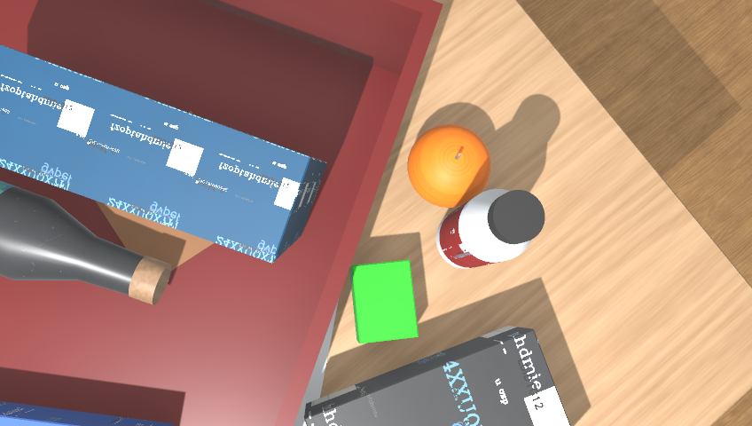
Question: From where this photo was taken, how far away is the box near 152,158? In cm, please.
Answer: 35.2 centimetres.

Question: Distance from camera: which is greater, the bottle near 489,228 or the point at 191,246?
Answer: The point at 191,246.

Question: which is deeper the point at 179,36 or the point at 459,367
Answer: The point at 179,36.

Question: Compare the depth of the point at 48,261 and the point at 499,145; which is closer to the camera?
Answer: The point at 48,261.

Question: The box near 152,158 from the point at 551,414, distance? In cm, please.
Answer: 29.8 centimetres.

